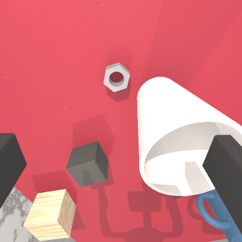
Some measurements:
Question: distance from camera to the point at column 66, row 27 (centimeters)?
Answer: approximately 16 centimeters

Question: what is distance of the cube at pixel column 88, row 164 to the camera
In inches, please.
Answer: approximately 8 inches

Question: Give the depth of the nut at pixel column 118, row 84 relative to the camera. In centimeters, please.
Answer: approximately 18 centimeters

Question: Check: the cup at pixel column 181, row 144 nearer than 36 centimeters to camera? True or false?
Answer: true

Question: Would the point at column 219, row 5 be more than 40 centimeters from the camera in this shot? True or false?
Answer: false

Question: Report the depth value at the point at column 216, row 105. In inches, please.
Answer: approximately 8 inches

